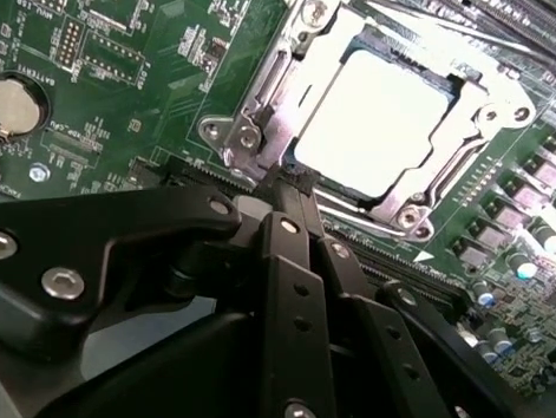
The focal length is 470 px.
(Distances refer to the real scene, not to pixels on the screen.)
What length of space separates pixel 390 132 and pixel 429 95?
0.02 m

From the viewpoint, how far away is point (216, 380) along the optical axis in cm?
7.2

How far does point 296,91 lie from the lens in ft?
0.51

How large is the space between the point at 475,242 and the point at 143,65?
0.14m

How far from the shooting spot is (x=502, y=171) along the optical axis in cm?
18.2

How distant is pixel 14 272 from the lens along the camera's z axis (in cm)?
6.7

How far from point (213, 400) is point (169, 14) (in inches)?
4.92

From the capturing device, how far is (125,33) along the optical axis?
0.498 ft

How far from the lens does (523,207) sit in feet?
0.61

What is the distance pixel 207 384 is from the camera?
0.07 m

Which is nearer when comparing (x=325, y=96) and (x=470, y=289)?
(x=325, y=96)

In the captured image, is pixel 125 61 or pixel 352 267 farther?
pixel 125 61

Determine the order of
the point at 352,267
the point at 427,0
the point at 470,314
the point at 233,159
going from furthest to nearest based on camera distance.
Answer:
the point at 470,314, the point at 233,159, the point at 427,0, the point at 352,267

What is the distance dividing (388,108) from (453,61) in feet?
0.09

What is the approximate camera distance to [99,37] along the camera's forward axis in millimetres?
152

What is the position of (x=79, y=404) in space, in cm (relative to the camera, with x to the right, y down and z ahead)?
(-2.6, 2.5, 5.8)

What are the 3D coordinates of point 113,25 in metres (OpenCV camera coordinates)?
(-0.054, -0.060, 0.151)

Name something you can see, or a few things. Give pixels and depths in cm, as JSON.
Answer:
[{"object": "coin battery", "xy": [14, 103], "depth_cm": 15.6}, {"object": "corner screw", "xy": [247, 136], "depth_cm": 16.5}, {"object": "cpu cover", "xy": [334, 30], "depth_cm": 14.8}]
